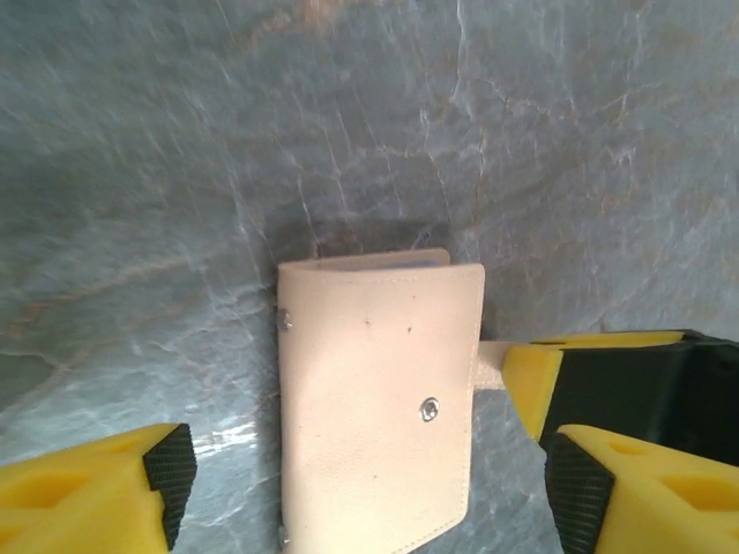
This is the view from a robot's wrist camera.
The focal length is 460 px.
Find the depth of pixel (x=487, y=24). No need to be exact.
Somewhere near 18 cm.
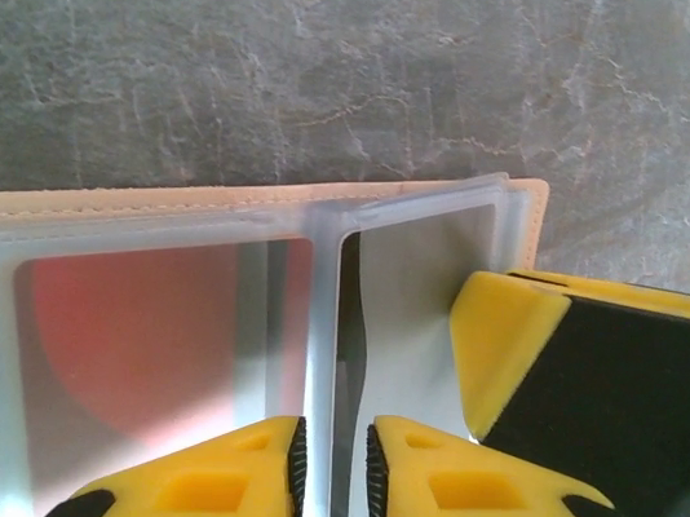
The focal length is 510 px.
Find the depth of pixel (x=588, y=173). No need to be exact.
Somewhere near 17 cm.
